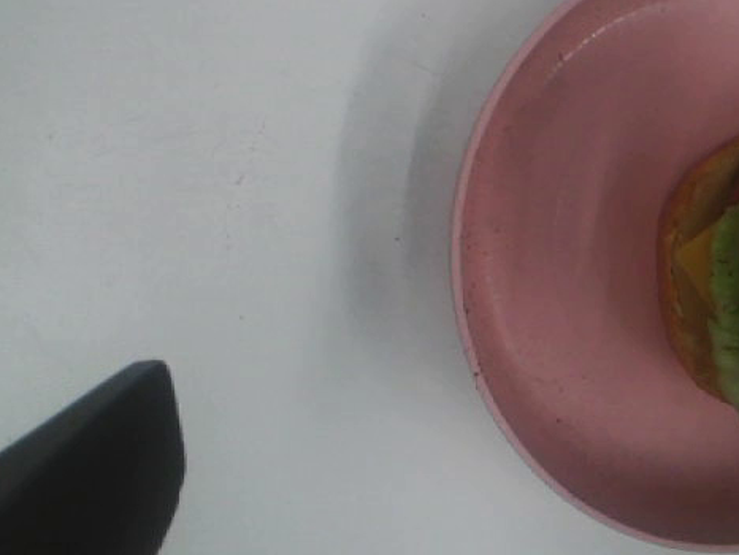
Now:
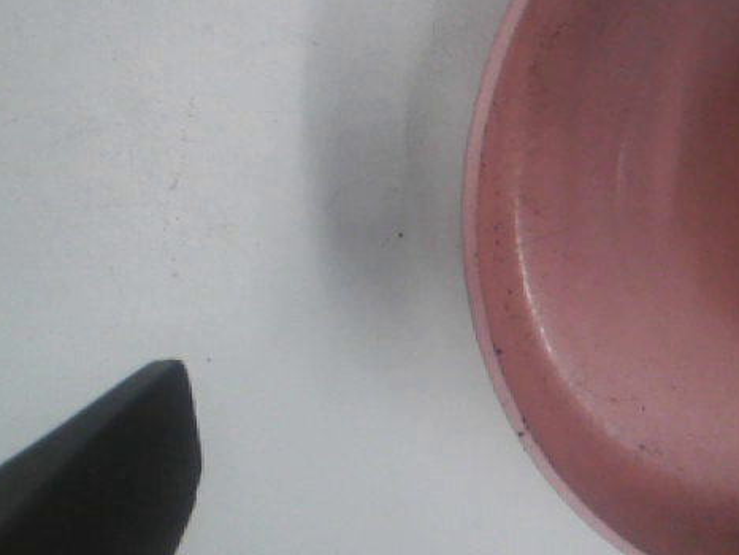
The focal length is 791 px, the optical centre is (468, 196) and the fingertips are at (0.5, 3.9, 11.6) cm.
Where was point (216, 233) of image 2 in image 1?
[264, 221]
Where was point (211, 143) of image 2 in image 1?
[271, 154]
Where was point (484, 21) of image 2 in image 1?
[475, 95]
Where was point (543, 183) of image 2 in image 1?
[504, 211]
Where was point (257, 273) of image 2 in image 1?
[290, 255]
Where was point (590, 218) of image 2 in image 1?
[535, 241]
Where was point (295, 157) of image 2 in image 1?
[330, 173]
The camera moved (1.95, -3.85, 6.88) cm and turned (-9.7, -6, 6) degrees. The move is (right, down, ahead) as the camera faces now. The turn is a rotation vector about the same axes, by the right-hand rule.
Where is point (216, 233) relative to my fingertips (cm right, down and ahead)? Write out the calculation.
Match in image 1: (264, 221)
Lens distortion: small
With the camera's turn undone = (264, 221) rotated by (9.7, 6, -6) degrees = (346, 104)
Disparity in x = 346 - 216 = 130 px
Pixels from centre = 346 - 468 = -122 px
Depth = (focal length × move right - pixels from centre × move ahead) / disparity = (791 × 1.95 - (-122) × 6.88) / 130 = (1542.45 - (-839.36)) / 130 = 2381.81 / 130 = 18.3 cm
Right of the camera = (x - centre x) × depth / focal length = (216 - 468) × 18.3 / 791 = -5.8 cm
Down from the camera = (y - centre y) × depth / focal length = (233 - 196) × 18.3 / 791 = 0.9 cm
From the fingertips = (right, down, depth) - fingertips = (-5.8, 0.9, 18.3) - (0.5, 3.9, 11.6) = (-6.3, -3.0, 6.7) cm
If I closed now, would that point be between the fingertips? no
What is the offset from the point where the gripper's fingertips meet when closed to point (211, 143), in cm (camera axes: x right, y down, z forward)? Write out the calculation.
Match in image 1: (271, 154)
Lens distortion: small
With the camera's turn undone = (271, 154) rotated by (9.7, 6, -6) degrees = (344, 36)
Disparity in x = 344 - 211 = 133 px
Pixels from centre = 344 - 468 = -124 px
Depth = (focal length × move right - pixels from centre × move ahead) / disparity = (791 × 1.95 - (-124) × 6.88) / 133 = (1542.45 - (-853.12)) / 133 = 2395.57 / 133 = 18.0 cm
Right of the camera = (x - centre x) × depth / focal length = (211 - 468) × 18.0 / 791 = -5.8 cm
Down from the camera = (y - centre y) × depth / focal length = (143 - 196) × 18.0 / 791 = -1.2 cm
From the fingertips = (right, down, depth) - fingertips = (-5.8, -1.2, 18.0) - (0.5, 3.9, 11.6) = (-6.3, -5.1, 6.4) cm
If I closed now, would that point be between the fingertips? no
